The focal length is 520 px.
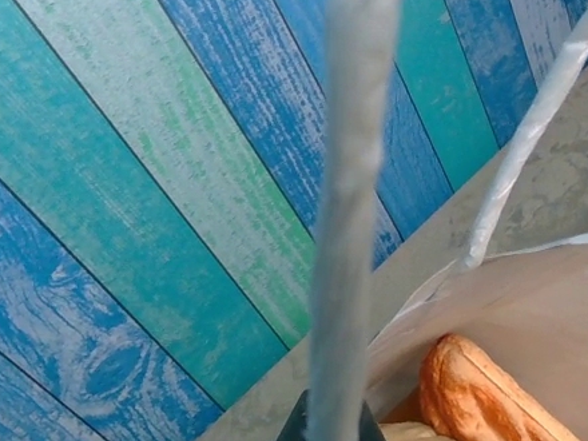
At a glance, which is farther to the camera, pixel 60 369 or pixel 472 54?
pixel 472 54

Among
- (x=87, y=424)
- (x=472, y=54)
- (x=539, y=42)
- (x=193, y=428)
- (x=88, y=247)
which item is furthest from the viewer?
(x=539, y=42)

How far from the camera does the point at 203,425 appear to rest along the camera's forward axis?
0.556 m

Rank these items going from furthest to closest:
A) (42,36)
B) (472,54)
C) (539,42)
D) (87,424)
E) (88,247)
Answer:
1. (539,42)
2. (472,54)
3. (87,424)
4. (88,247)
5. (42,36)

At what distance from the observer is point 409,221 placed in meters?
0.630

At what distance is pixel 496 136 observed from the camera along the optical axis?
671 millimetres

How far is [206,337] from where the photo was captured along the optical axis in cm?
53.8

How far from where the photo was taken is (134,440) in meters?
0.522

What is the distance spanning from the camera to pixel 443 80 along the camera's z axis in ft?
2.004

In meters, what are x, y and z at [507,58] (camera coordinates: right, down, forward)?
(0.272, -0.207, 0.651)

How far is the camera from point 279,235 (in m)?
0.553

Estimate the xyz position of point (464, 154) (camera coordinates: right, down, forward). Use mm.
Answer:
(216, -84, 651)

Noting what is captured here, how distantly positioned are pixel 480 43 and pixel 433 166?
160mm

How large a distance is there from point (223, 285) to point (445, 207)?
27.8 centimetres

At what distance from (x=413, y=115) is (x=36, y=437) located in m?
0.504

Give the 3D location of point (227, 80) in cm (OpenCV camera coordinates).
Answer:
(-6.1, -12.9, 49.3)

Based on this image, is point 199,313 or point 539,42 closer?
point 199,313

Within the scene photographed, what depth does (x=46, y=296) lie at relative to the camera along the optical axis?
45.8 centimetres

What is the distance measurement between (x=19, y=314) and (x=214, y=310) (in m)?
0.174

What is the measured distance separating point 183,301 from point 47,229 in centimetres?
14.1

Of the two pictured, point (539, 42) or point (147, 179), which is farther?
point (539, 42)

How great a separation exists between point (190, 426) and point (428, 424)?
0.413 m

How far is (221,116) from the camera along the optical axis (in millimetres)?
498
